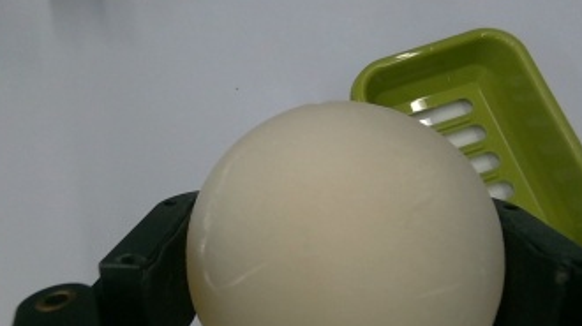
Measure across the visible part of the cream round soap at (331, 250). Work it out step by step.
Physical span ≈ 6.4 cm
Edges: (187, 250), (501, 250)
Apparent span = 501 - 187 = 314 px
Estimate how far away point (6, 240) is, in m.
0.237
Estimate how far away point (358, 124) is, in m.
0.076
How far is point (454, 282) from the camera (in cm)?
7.2
